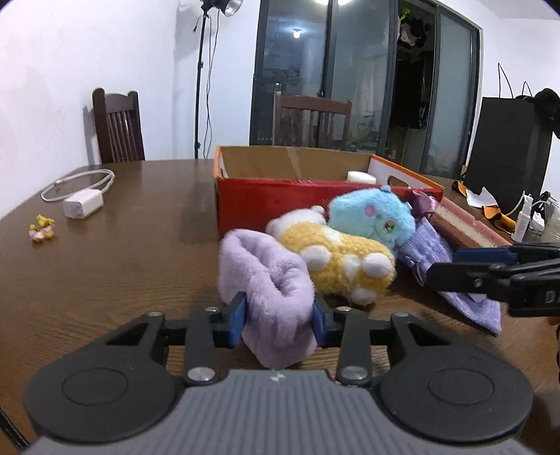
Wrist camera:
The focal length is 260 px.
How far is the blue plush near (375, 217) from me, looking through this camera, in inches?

8.9 inches

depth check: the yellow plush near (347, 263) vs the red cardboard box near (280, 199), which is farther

The red cardboard box

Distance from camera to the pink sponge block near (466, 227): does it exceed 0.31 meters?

No

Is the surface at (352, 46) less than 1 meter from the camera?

No

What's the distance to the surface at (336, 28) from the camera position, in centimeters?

161.4 centimeters

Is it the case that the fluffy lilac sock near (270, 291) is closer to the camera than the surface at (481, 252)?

Yes

